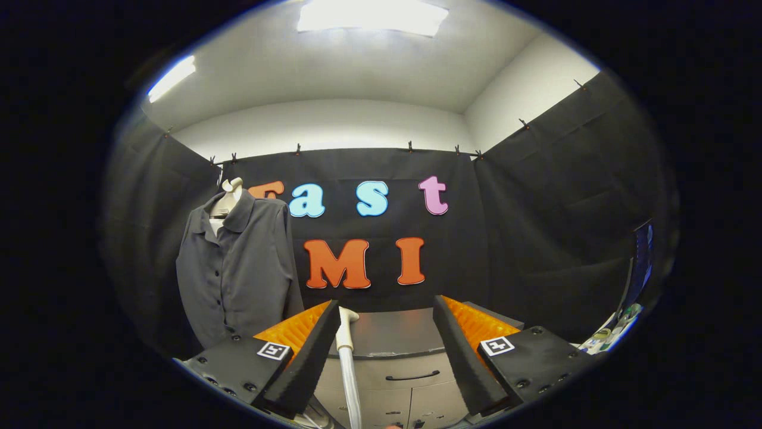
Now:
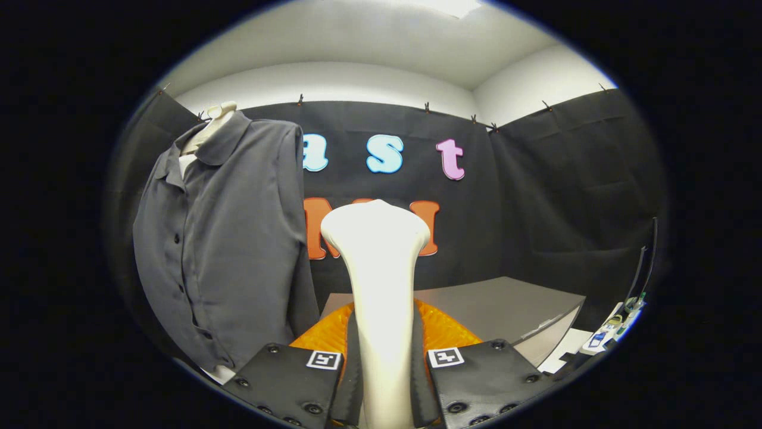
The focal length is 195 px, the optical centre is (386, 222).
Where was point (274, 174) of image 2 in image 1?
[273, 240]
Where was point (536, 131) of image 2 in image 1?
[513, 155]
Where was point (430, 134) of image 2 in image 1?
[413, 174]
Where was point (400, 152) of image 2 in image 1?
[385, 196]
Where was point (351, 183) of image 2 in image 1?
[345, 226]
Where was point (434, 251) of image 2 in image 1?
[421, 279]
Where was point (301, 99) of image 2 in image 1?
[298, 148]
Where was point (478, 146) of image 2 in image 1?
[462, 178]
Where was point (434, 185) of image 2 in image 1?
[418, 222]
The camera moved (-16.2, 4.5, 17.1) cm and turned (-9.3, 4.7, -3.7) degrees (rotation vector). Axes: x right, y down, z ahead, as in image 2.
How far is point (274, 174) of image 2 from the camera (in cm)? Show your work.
Match in image 1: (273, 240)
Lens distortion: too large to triangulate
Depth by eye ≈ 25.5 cm
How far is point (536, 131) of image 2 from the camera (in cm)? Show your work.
Match in image 1: (513, 155)
Lens distortion: too large to triangulate
Depth by eye ≈ 84.2 cm
